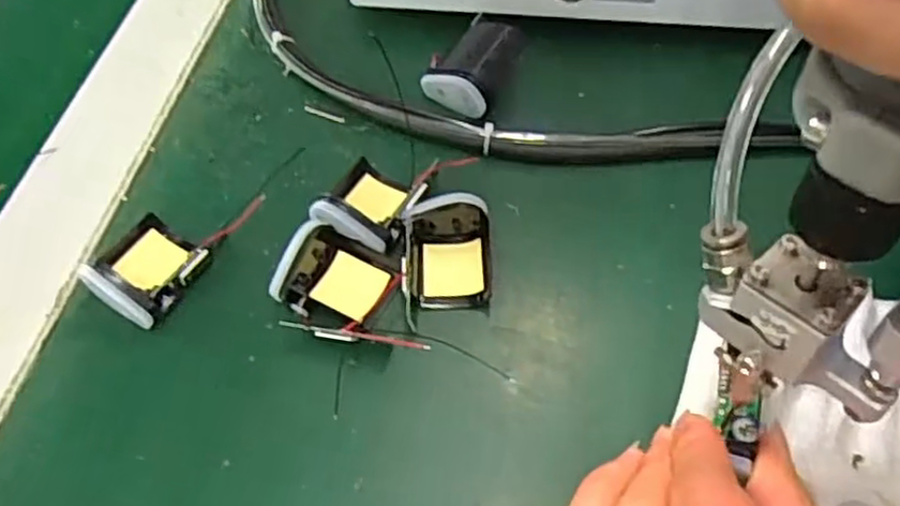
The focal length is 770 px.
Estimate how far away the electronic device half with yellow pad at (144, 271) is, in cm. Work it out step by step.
Opposite edges: (172, 232), (110, 307)
Physical size ≈ 4.0 cm
Size in pixels = √((172 - 110)² + (307 - 232)²) = 97 px
Distance = focal length · physical size / size in pixels = 770 · 4.0 / 97 = 31.8 cm
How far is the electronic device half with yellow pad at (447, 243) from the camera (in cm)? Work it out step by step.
Opposite edges: (449, 192), (449, 309)
Physical size ≈ 4.7 cm
Size in pixels = 309 - 192 = 117 px
Distance = focal length · physical size / size in pixels = 770 · 4.7 / 117 = 30.9 cm
